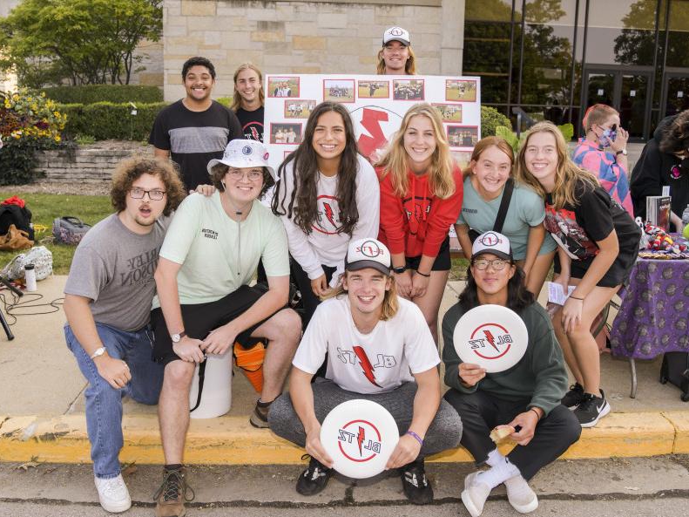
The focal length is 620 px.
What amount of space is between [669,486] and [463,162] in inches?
122

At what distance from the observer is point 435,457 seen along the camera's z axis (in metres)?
3.44

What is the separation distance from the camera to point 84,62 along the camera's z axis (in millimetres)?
20938

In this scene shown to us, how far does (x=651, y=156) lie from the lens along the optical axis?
17.1 ft

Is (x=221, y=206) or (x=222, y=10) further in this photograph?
(x=222, y=10)

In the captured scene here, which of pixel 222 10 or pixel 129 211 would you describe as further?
pixel 222 10

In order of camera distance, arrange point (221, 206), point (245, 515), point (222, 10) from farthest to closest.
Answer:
point (222, 10) → point (221, 206) → point (245, 515)

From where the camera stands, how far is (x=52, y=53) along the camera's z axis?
798 inches

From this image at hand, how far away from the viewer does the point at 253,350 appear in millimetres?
3658

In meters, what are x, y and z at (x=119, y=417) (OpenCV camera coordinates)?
(-1.12, 0.79, 3.10)

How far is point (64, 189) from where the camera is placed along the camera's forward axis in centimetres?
1313

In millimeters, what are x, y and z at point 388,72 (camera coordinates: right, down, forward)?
(400, -1701, 5699)

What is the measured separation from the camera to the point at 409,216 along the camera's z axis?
391cm

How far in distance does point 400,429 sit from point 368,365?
1.18 ft

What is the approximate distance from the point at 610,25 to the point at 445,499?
20.4 metres

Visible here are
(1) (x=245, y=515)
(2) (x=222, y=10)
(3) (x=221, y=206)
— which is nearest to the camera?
(1) (x=245, y=515)

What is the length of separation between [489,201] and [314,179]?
110cm

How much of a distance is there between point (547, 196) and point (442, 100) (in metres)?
2.24

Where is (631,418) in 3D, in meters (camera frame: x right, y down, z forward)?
(1.72, 0.95, 3.72)

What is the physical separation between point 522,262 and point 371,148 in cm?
211

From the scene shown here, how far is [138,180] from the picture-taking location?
329 cm

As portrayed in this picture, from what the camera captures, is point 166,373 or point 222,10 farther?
point 222,10

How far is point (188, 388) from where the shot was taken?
3281mm
